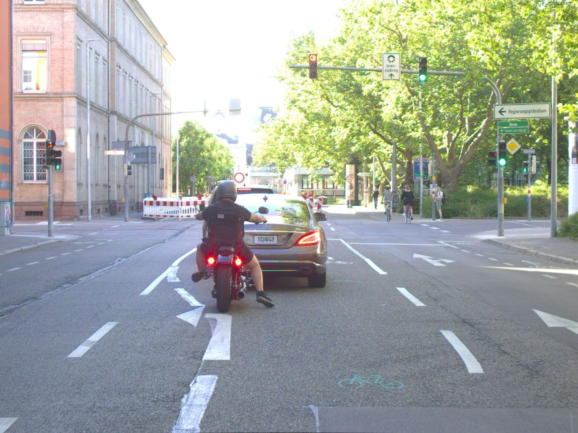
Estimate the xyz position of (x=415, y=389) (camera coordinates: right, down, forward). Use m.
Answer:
(0.98, 1.33, 9.59)

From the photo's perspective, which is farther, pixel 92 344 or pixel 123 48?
pixel 123 48

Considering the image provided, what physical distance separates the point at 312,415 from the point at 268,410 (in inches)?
12.5

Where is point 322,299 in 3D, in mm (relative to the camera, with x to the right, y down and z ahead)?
(461, 1147, 17206)

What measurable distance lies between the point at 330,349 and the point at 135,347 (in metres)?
1.87

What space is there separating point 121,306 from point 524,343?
5.94 m

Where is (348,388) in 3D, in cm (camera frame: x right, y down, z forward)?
(46, 133, 963)

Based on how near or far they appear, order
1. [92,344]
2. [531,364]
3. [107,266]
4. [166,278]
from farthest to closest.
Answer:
[107,266] → [166,278] → [92,344] → [531,364]

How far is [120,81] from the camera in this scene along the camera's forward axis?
70495mm

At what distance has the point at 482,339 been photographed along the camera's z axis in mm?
12781

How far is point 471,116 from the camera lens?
2664 inches

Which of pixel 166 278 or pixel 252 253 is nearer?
pixel 252 253

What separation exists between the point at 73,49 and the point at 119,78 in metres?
11.9

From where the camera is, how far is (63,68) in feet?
192

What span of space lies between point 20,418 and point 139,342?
13.0 ft

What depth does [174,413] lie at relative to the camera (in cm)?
841

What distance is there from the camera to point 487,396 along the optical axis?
9.20m

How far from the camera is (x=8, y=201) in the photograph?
130 ft

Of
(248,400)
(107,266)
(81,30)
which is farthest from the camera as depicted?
(81,30)

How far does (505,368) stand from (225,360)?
246 centimetres

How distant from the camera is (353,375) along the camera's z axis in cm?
1021

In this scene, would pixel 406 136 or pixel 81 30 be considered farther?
pixel 406 136

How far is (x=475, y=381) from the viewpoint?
32.9ft
